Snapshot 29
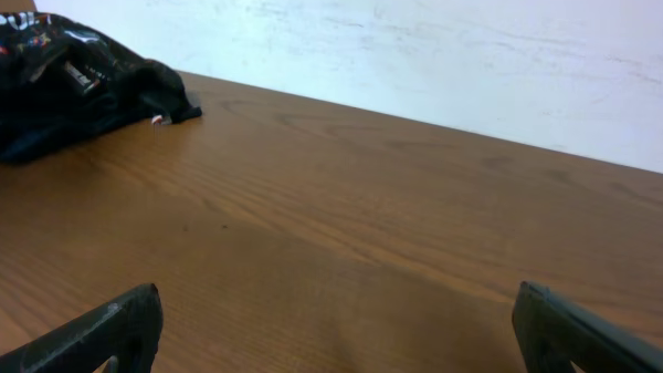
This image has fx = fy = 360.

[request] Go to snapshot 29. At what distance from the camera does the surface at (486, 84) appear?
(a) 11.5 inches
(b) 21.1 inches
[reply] b
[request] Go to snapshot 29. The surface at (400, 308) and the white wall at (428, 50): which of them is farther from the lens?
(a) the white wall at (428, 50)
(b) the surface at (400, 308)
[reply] a
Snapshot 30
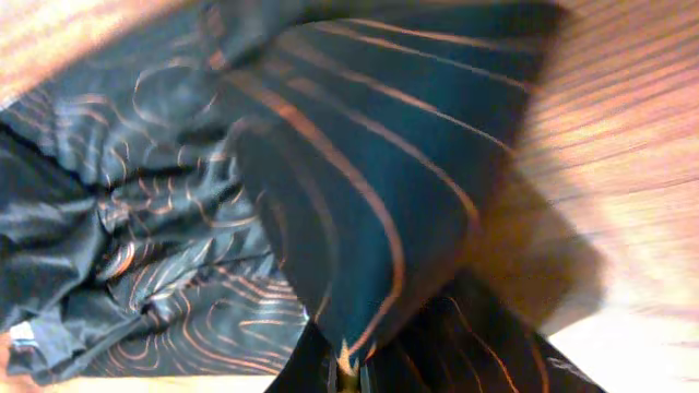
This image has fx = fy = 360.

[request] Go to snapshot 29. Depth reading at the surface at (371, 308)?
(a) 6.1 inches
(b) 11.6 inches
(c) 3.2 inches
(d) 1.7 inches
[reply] b
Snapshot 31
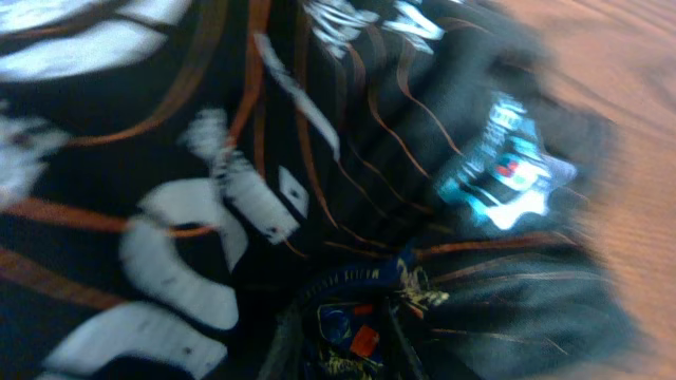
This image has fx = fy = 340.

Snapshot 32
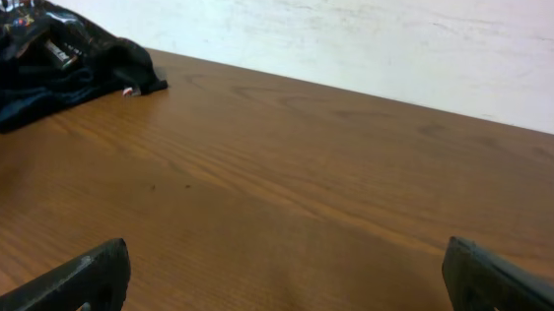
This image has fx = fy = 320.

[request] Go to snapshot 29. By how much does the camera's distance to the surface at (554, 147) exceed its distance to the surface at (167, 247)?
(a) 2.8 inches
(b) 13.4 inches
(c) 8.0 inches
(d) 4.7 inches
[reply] c
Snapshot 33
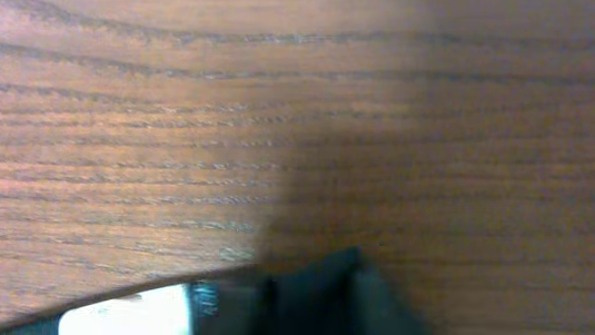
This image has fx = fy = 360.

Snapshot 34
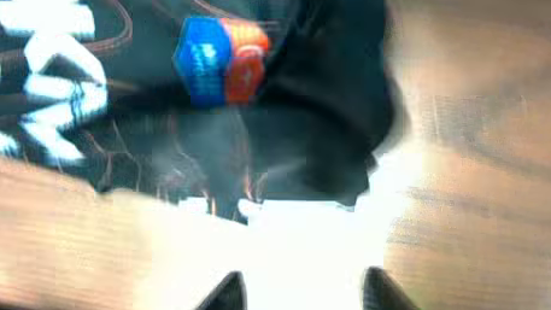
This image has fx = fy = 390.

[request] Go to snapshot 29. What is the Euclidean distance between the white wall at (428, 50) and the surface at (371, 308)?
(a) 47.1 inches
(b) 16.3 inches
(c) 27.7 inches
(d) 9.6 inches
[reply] b
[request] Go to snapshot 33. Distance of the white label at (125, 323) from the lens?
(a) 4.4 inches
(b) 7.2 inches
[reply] a
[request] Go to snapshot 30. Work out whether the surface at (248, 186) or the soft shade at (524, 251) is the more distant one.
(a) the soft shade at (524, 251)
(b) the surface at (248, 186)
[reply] b
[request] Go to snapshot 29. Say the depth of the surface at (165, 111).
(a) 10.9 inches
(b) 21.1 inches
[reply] b
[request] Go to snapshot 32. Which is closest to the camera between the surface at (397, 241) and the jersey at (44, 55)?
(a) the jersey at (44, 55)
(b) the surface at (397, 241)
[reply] b
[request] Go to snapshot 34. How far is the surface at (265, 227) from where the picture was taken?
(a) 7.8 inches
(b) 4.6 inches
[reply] a
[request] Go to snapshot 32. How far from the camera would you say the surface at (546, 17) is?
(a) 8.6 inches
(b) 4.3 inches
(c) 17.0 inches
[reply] c
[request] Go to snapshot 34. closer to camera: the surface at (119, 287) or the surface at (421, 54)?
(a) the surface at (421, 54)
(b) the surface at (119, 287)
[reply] a
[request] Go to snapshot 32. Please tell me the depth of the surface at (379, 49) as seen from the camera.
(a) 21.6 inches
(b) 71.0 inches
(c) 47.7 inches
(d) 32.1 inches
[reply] a
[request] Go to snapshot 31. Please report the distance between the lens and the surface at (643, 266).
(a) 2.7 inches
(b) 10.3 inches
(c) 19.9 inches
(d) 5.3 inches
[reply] b
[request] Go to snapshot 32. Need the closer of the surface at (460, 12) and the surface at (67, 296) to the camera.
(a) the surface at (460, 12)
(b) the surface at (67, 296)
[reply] b
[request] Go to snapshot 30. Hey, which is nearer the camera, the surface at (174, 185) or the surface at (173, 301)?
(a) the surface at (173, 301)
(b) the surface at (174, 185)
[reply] b
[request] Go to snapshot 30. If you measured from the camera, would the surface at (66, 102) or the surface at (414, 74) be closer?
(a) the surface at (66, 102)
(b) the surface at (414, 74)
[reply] b
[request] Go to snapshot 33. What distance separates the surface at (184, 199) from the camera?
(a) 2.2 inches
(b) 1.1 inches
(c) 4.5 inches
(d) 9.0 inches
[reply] c
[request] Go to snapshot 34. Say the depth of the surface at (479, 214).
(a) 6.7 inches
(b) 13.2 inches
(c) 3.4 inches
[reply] a
